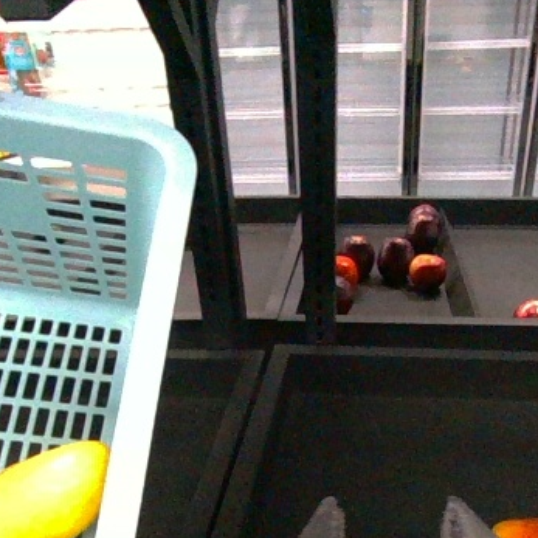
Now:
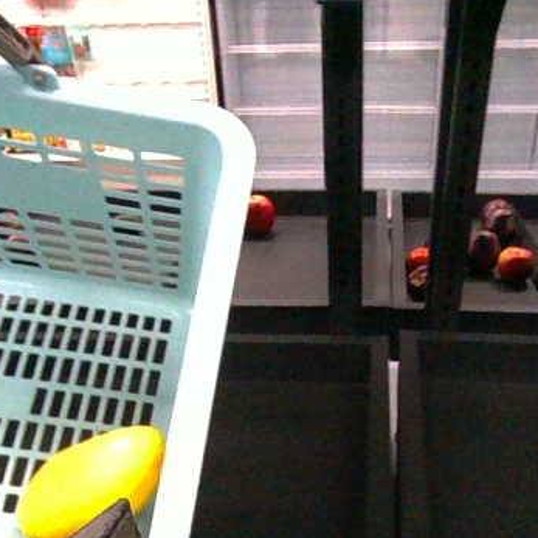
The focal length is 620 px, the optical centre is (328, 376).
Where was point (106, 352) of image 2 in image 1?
[53, 364]
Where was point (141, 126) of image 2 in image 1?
[78, 139]
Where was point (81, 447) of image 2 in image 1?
[29, 461]
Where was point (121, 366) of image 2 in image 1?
[70, 378]
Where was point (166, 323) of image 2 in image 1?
[116, 333]
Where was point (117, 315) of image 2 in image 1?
[64, 326]
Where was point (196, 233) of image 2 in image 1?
[139, 244]
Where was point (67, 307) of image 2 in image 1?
[13, 319]
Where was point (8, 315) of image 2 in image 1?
out of view
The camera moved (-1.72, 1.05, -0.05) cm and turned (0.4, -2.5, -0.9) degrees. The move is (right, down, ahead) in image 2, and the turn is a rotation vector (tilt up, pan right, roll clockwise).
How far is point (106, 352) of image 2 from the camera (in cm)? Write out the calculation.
Same point in image 1: (53, 364)
Lens distortion: small
Corrected for the turn = (53, 364) rotated by (-0.4, 2.5, 0.9) degrees = (85, 364)
Parallax in x = 85 - 106 = -21 px
Pixels from centre = 85 - 328 = -243 px
Depth = (focal length * move right - pixels from centre * move ahead) / parallax = (620 * (-1.72) - (-243) * (-0.05)) / (-21) = (-1066.4 - 12.15) / (-21) = -1078.55 / (-21) = 51.4 cm
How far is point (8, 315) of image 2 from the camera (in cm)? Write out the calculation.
Same point in image 1: out of view, so can't triangulate
Depth by eye: about 50.5 cm
